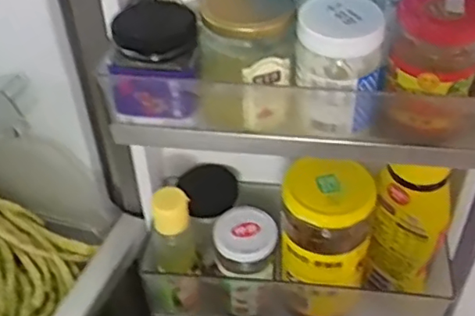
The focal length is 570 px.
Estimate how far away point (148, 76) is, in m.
0.389
